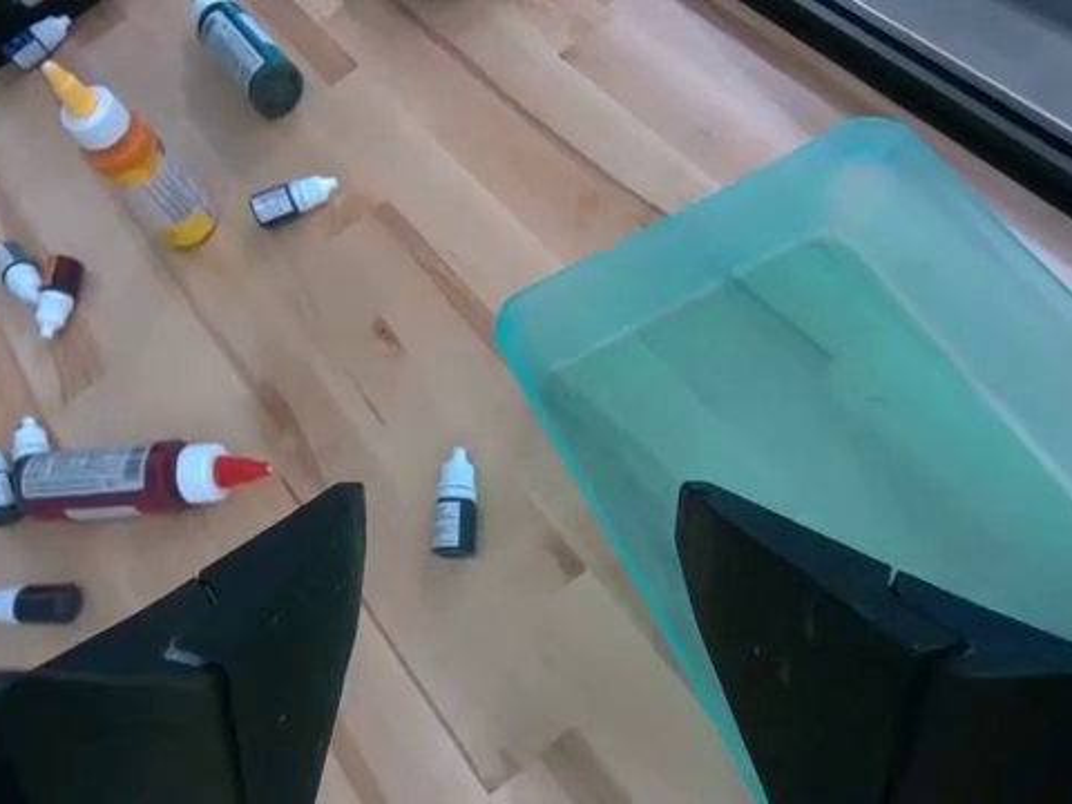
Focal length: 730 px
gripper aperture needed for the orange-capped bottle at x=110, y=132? Maybe 3.3 cm.
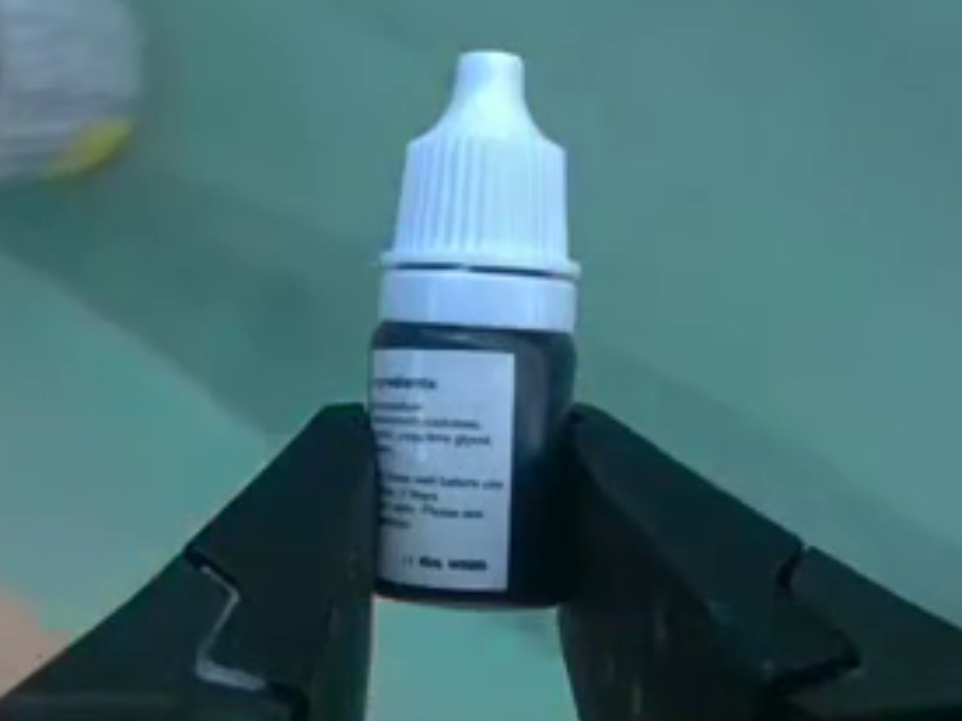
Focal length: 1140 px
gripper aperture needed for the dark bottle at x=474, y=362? Maybe 1.7 cm.
